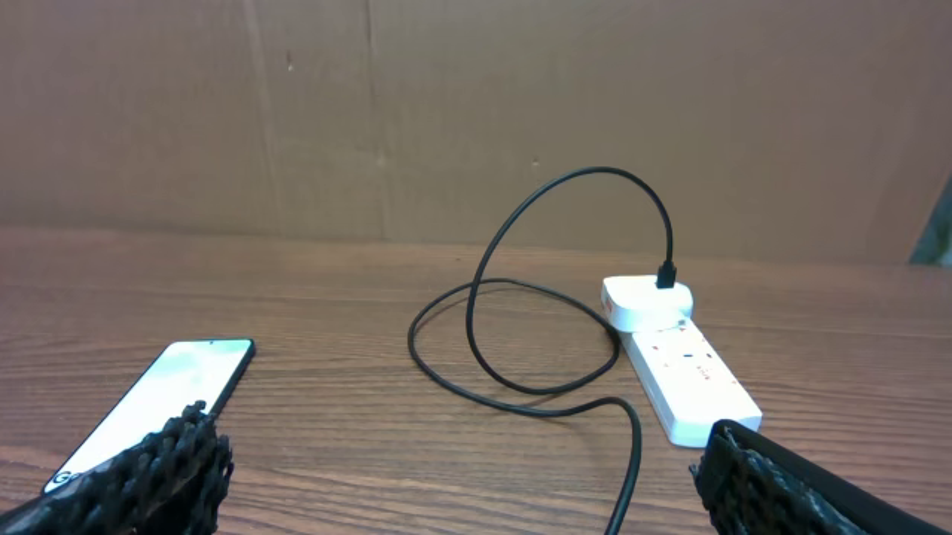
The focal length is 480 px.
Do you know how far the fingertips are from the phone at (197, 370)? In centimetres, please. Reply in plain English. It's 36.6 centimetres.
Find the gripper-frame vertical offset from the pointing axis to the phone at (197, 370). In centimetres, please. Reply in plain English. Shift 16.5 centimetres down.
